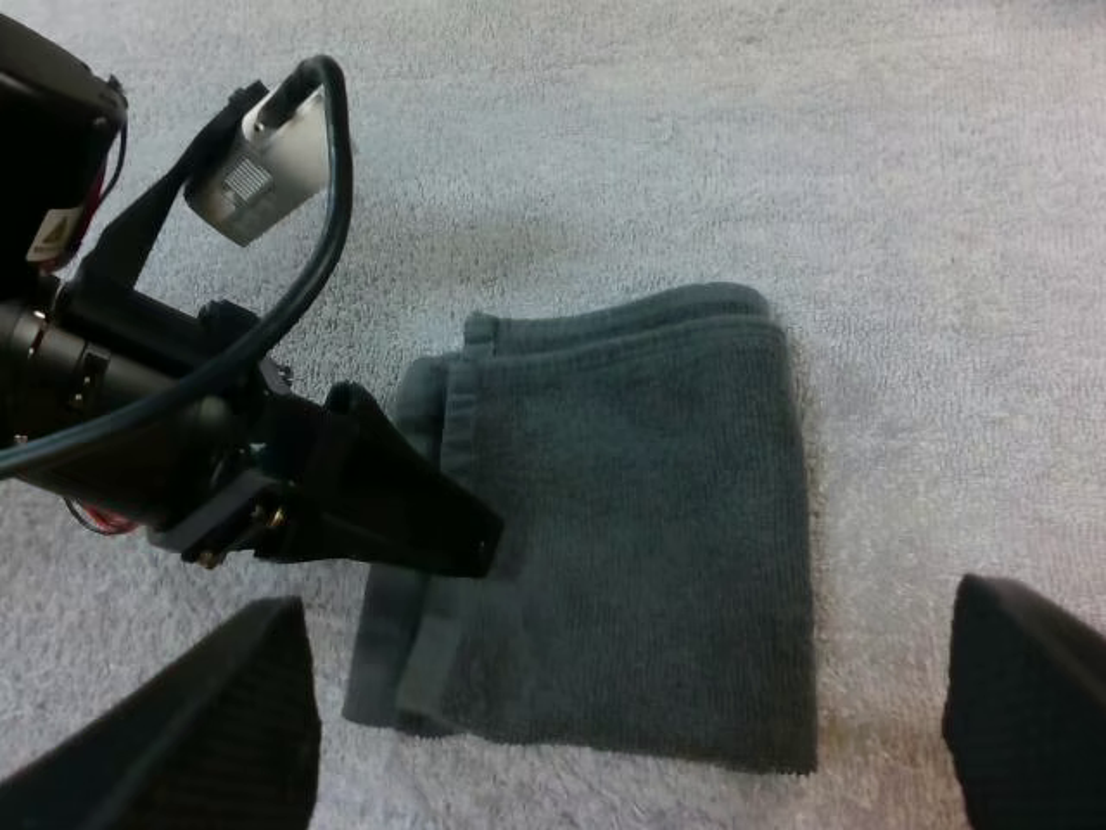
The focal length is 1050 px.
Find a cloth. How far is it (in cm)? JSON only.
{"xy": [640, 614], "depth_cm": 35.2}
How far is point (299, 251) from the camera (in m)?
0.454
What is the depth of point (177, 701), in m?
0.084
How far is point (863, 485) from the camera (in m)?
0.353
